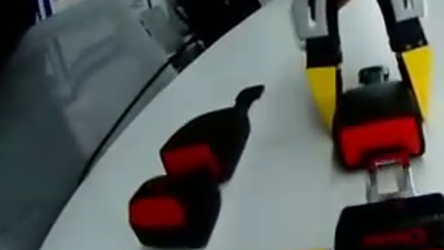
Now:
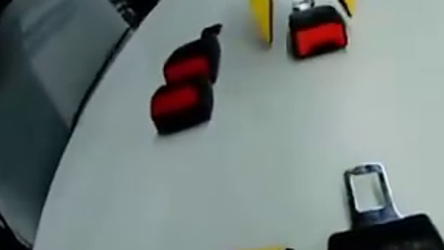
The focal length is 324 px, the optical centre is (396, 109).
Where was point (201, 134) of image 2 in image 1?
out of view
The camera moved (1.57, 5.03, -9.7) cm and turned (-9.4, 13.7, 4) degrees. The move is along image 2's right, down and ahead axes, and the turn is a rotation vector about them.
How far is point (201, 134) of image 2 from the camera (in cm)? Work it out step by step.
Same point in image 1: out of view, so can't triangulate
Estimated depth: about 21.0 cm
